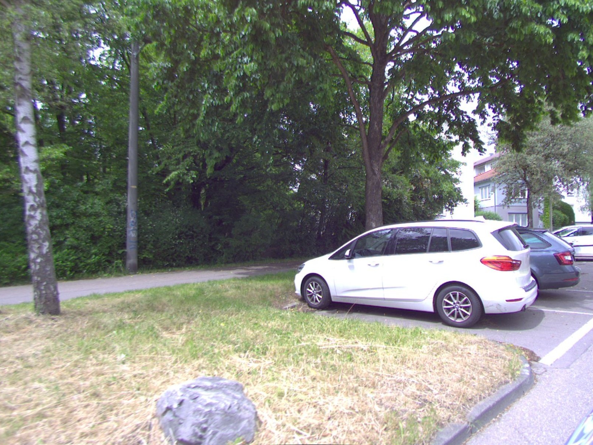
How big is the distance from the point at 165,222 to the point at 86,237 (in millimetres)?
2518

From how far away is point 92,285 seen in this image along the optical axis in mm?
9407

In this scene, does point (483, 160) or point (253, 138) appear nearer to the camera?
point (253, 138)

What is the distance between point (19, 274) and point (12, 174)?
260cm

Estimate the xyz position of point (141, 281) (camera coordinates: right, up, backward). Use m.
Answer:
(-4.07, -1.49, -9.91)

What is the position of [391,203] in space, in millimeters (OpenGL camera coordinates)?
(4961, 980, -18917)

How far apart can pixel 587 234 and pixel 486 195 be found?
1299 inches

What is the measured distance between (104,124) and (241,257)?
22.8 feet

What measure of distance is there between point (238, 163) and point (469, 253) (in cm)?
1540

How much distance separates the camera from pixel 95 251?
11592mm

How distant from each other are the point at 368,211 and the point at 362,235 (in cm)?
461

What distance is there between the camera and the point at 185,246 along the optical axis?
13687mm

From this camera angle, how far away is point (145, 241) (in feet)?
41.5

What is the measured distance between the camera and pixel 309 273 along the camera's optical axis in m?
7.62

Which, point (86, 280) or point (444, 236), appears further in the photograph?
point (86, 280)

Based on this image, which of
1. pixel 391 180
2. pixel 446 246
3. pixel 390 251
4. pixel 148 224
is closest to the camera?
pixel 446 246

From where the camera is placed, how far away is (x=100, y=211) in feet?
39.2

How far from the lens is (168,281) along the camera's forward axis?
32.6ft

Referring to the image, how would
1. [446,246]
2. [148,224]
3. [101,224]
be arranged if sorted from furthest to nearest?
1. [148,224]
2. [101,224]
3. [446,246]

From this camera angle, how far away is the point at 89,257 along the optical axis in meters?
11.4

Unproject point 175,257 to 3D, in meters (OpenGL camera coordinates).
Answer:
(-4.36, -1.21, -13.58)

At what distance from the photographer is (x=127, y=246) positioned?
11.9 meters

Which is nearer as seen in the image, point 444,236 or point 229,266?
point 444,236
